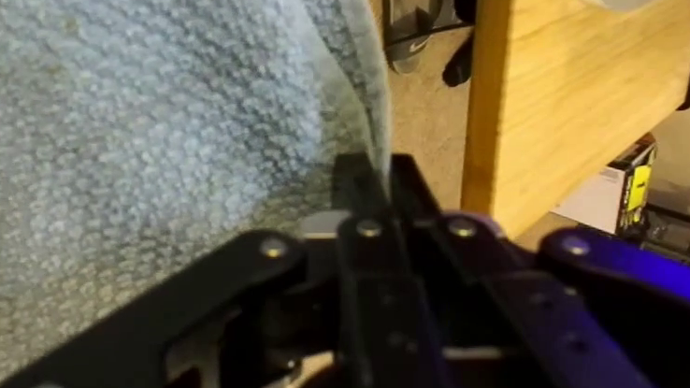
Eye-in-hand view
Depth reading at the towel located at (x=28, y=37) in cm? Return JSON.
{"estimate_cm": 14}

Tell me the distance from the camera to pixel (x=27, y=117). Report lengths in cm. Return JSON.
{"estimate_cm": 14}

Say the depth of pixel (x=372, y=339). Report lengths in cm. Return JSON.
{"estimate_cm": 9}

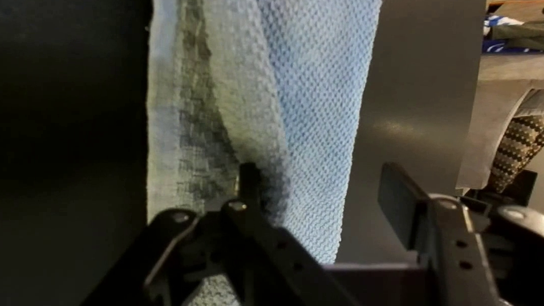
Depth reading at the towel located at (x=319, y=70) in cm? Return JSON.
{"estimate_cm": 21}

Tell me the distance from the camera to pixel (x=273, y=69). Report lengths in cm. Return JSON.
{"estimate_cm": 18}

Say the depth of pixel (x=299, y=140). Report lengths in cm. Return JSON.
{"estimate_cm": 22}

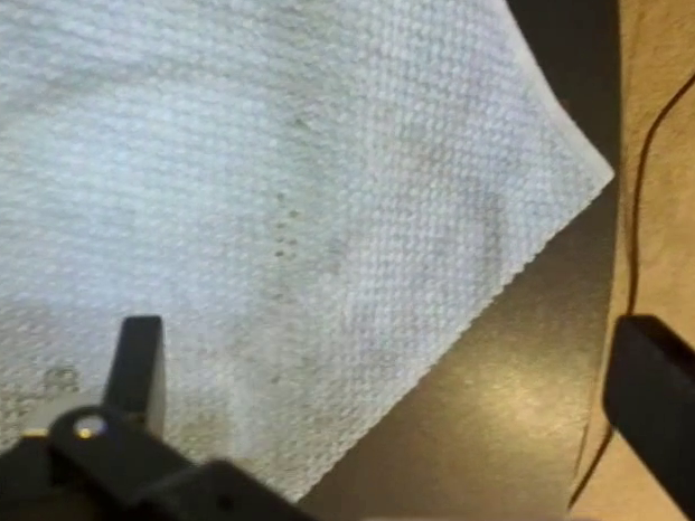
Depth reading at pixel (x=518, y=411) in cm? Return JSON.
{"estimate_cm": 34}

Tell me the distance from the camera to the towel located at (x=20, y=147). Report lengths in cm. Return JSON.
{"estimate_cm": 22}

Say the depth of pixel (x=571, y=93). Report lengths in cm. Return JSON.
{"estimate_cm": 32}

